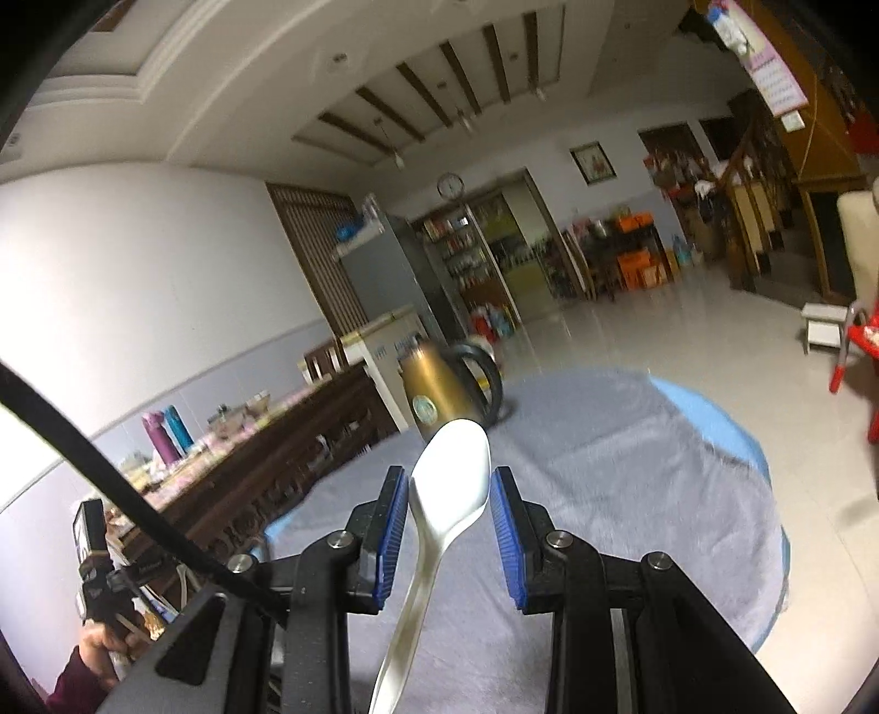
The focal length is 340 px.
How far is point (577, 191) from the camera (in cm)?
369.1
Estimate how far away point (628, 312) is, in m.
2.847
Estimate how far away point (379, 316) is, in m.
3.160
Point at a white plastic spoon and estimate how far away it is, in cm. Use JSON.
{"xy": [450, 477], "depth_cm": 13.0}
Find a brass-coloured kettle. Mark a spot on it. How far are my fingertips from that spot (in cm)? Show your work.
Where the fingertips would meet: pixel (447, 481), depth ≈ 12.9 cm
Brass-coloured kettle: pixel (444, 392), depth ≈ 63.0 cm
Forward = object depth - fingertip depth = 63.0 - 12.9 = 50.1 cm
Right of the fingertips ≈ -0.3 cm
Down from the fingertips ≈ -2.7 cm
Distance = √(forward² + right² + down²) = √(50.1² + (-0.3)² + (-2.7)²) = 50.2 cm
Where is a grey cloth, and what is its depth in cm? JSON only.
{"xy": [593, 445], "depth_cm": 45.5}
